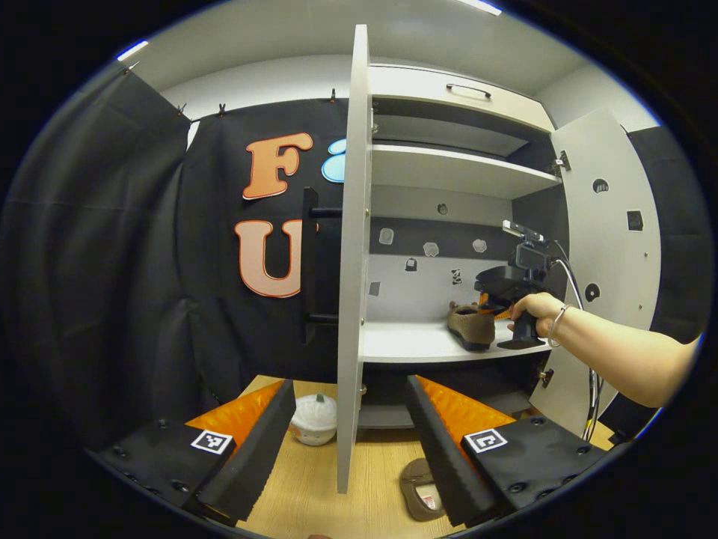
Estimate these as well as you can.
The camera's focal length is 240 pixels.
Input: How far is the shelf near (410, 343) from point (166, 152) (inches)?
Output: 48.9 inches
Input: Is point (247, 212) further back in the scene than the shelf near (410, 343)? Return a boolean.
Output: true
Input: am i right that point (191, 128) is further from camera than point (170, 140)
Return a boolean.
Output: true
Input: Which of the small white round pot near (313, 419) or point (387, 242) is the shorter distance from the camera?
Output: the small white round pot near (313, 419)
Input: Guess how far point (287, 292) is from the lens. In inches, please.
Output: 33.5 inches
Input: Depth reading at point (188, 171) (inches)?
Output: 31.2 inches
Input: I'd like the distance from the camera to point (166, 152). In inches, please.
Output: 26.2 inches
